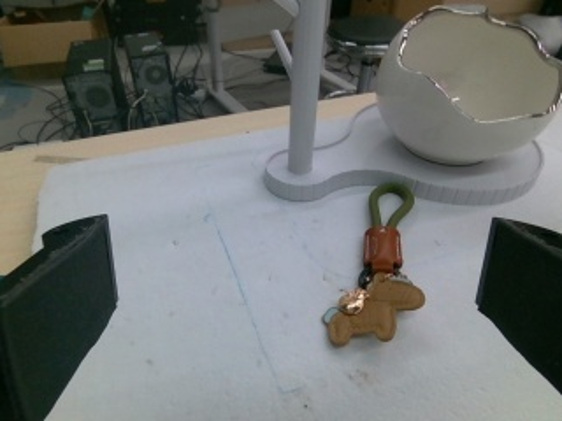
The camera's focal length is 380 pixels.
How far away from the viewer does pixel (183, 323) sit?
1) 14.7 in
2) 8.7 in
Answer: 2
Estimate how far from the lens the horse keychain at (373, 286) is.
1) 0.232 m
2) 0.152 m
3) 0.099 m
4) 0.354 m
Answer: 1
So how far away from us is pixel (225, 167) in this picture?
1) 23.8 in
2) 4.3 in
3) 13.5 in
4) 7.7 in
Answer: 3
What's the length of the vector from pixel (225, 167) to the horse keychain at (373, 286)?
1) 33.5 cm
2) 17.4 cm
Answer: 2
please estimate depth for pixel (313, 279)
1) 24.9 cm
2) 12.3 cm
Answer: 1
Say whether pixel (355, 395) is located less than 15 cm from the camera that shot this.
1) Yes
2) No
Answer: 2
